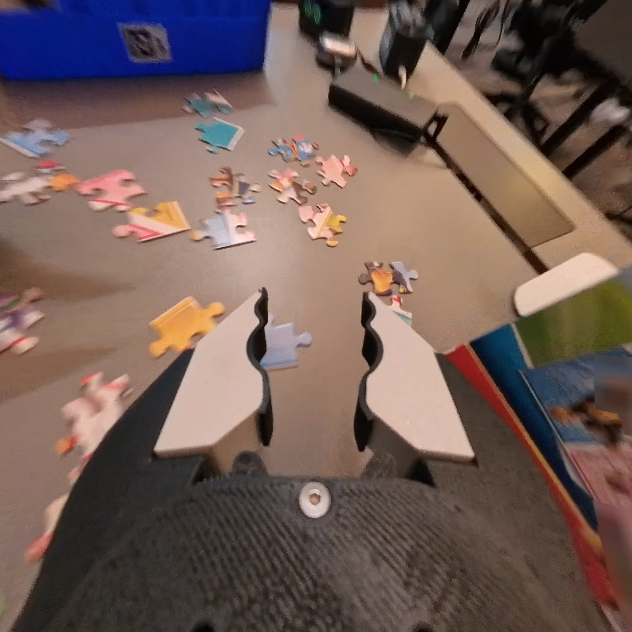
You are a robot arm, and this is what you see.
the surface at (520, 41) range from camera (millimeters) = 1375
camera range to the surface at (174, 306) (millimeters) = 197
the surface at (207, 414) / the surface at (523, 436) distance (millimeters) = 197
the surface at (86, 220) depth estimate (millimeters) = 212
